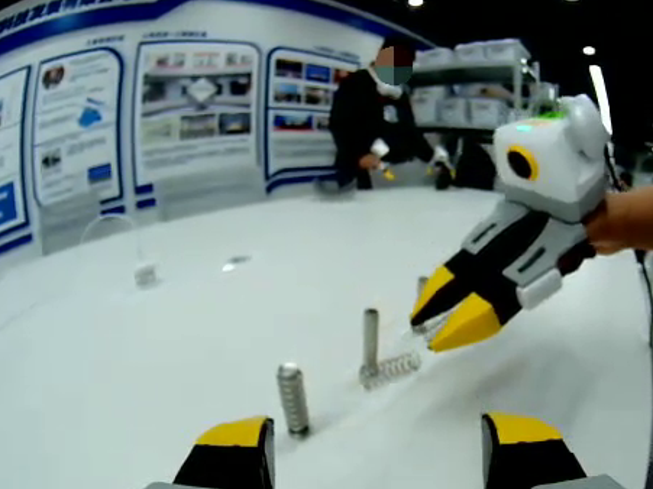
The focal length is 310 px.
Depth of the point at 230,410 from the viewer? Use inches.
7.9 inches
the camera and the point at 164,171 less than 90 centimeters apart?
nope
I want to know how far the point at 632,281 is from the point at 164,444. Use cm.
72.6 centimeters
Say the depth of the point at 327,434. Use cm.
17.7 centimeters
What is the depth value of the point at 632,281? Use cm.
36.1 centimeters
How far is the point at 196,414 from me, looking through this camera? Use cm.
19.3 centimeters
